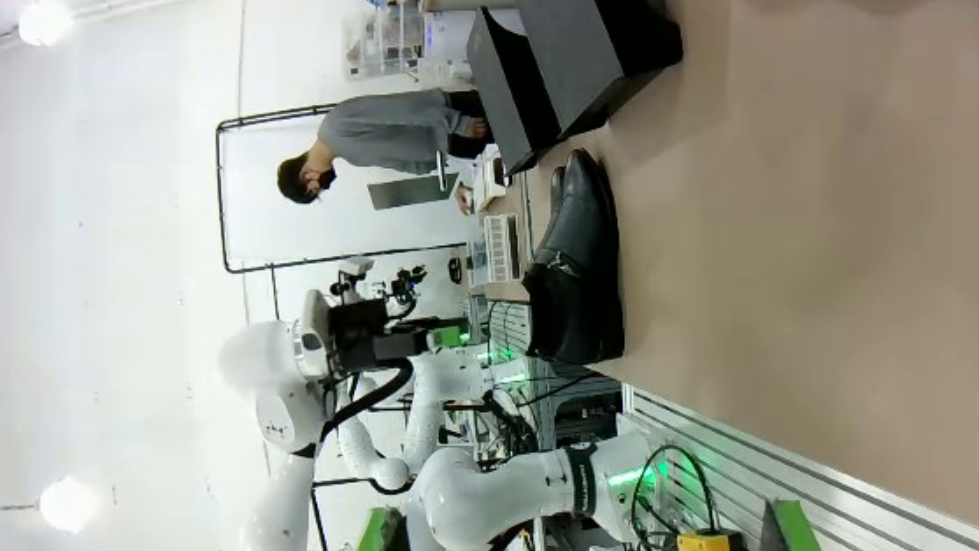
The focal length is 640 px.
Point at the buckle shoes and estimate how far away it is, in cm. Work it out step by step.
Pixel: (569, 264)
Endpoints: (566, 162), (577, 364)
Apparent size = sqrt((577 - 566)**2 + (364 - 162)**2) = 202 px
True size ~ 26.2 cm
Distance = focal length * true size / apparent size = 640 * 26.2 / 202 = 83.0 cm
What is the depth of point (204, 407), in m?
4.601
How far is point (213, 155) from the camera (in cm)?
465.5
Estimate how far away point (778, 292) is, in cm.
44.3
